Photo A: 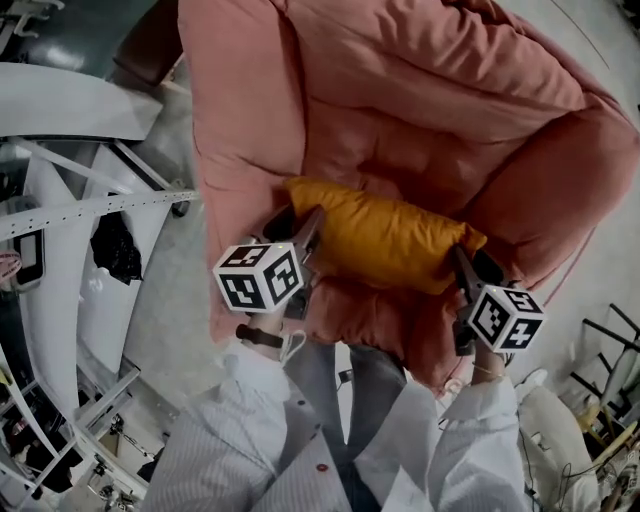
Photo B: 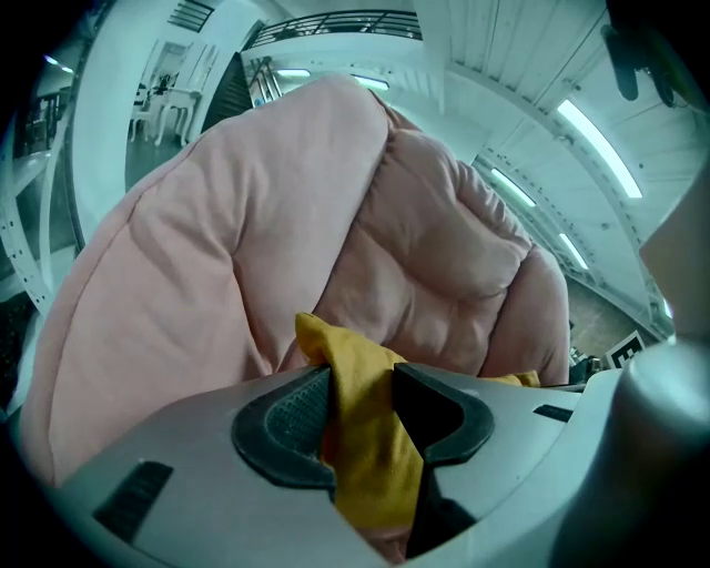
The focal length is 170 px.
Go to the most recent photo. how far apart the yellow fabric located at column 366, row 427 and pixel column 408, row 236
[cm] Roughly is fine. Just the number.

21

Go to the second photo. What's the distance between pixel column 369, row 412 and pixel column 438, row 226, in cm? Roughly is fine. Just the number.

22

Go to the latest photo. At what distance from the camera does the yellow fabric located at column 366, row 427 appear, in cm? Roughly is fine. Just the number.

8

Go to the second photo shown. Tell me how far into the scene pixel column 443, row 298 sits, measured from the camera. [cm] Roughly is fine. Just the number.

25

